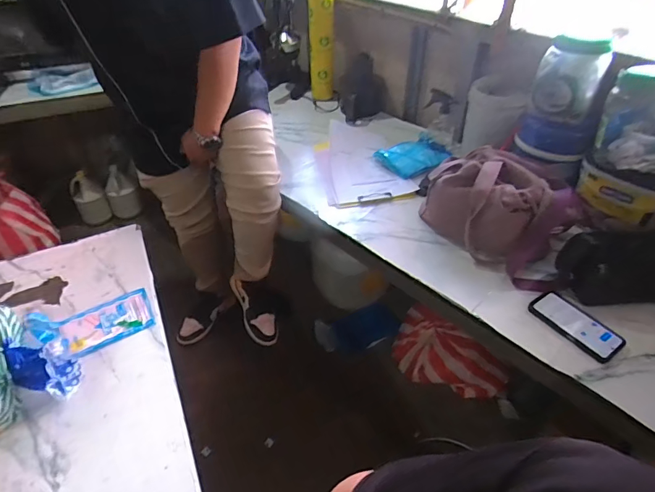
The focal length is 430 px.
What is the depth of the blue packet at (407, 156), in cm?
132.6
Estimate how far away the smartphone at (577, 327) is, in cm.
84.0
